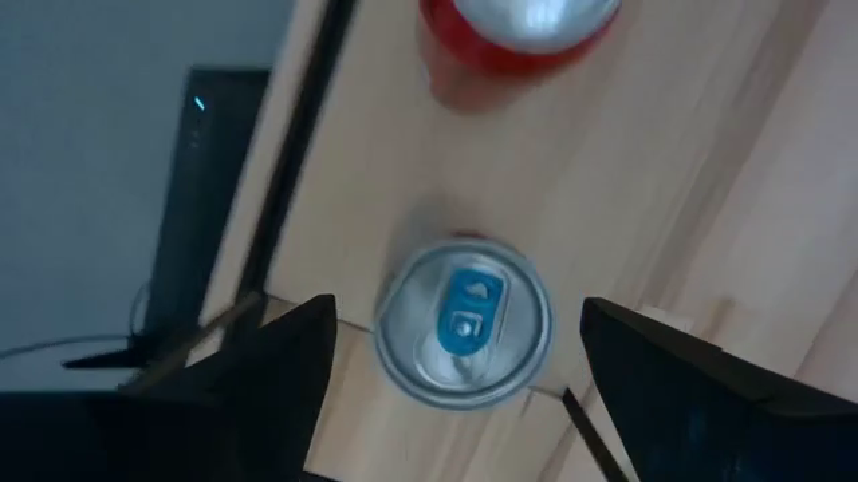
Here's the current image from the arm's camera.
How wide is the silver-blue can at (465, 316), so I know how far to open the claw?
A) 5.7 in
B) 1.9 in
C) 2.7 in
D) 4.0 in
B
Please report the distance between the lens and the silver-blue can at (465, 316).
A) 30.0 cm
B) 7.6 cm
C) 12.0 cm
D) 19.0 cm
C
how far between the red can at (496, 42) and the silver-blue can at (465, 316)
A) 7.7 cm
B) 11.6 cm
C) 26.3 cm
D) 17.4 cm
A
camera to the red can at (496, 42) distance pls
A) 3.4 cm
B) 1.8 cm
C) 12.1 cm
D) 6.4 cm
C
